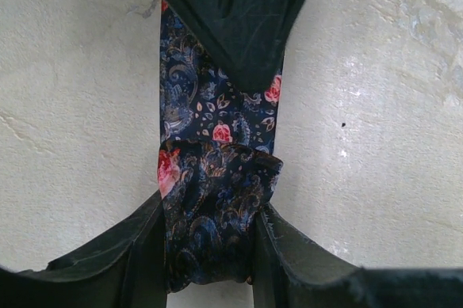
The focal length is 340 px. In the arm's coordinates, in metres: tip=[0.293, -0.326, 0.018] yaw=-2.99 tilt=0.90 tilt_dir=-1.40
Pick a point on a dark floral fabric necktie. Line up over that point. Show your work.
Dark floral fabric necktie: pixel (219, 169)
Spot straight below the gripper: (212, 195)
Error right in the image ≈ 0.004 m
Error up in the image ≈ 0.012 m
Image right, in the arm's axes = (cos(yaw), sin(yaw)) = (cos(-2.99), sin(-2.99)) = (-0.989, -0.151)
Image up, in the arm's axes = (-sin(yaw), cos(yaw)) = (0.151, -0.989)
Move = error right · image right + error up · image up = 0.004 · (-0.989, -0.151) + 0.012 · (0.151, -0.989) = (-0.002, -0.012) m
New position = tip + move = (0.293, -0.326) + (-0.002, -0.012) = (0.291, -0.338) m
Distance to move = √((-0.002)² + (-0.012)²) = 0.012 m
Lined up before the move (within 0.02 m)? 0.012 < 0.02, so yes
